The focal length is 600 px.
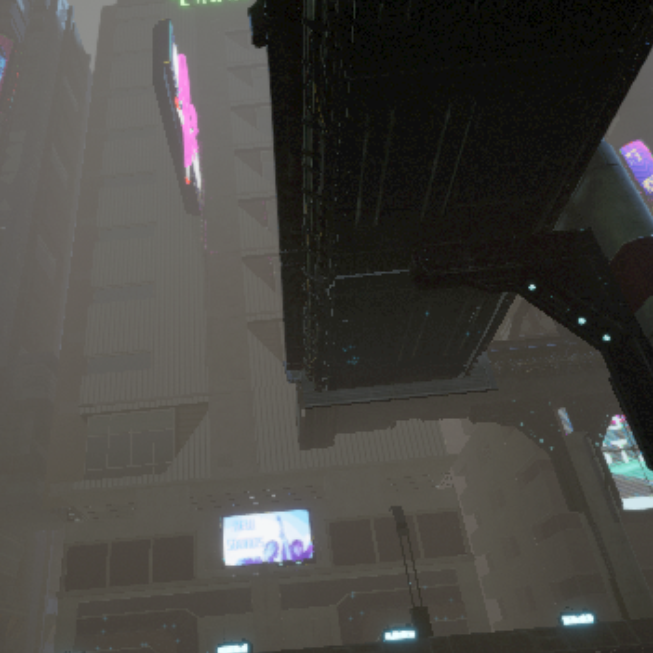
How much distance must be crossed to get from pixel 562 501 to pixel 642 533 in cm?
385

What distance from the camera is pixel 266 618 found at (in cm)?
3406

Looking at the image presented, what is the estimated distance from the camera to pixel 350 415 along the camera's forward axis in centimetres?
2816

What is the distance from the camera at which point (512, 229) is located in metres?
12.0

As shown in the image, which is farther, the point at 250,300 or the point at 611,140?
the point at 611,140

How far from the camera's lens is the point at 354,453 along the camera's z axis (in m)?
39.1

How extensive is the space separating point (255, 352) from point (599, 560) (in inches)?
938

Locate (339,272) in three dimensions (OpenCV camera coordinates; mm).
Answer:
(217, -1152, 12454)

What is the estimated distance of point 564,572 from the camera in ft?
110

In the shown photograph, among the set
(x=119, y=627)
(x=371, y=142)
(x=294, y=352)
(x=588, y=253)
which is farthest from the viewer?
(x=119, y=627)

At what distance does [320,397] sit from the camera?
17.7m

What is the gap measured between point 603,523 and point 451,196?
2002 centimetres

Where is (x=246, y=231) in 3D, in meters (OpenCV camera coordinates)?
(-6.66, -7.81, 47.66)

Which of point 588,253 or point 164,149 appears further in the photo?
point 164,149

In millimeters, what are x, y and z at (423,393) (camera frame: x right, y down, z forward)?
(2694, 1881, 17899)

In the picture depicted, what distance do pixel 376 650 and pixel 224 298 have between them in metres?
28.3

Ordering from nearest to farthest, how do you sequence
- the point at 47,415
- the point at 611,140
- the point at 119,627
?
1. the point at 119,627
2. the point at 47,415
3. the point at 611,140

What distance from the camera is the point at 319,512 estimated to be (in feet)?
122

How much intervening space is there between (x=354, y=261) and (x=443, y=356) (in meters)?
5.55

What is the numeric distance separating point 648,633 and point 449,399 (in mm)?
10418

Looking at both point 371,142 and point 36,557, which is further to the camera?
point 36,557

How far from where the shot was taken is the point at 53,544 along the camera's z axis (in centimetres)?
4923

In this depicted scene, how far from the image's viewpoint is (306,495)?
40.5 m
